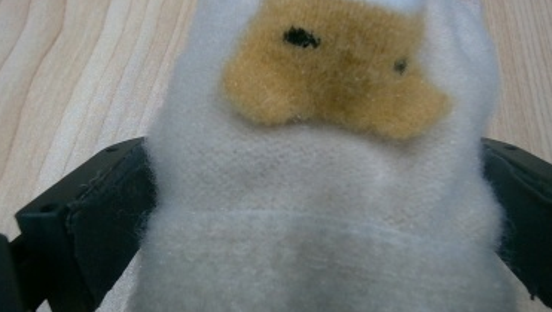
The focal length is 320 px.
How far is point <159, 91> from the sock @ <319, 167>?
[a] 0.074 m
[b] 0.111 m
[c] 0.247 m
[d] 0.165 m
a

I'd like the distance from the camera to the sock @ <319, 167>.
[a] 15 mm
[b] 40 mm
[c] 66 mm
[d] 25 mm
c

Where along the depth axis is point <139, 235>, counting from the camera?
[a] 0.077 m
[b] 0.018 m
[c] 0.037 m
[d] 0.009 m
a

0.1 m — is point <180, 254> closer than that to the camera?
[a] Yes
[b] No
a

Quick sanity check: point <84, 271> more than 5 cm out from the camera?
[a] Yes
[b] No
a

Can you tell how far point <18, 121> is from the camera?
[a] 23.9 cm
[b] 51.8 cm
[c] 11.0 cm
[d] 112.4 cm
c

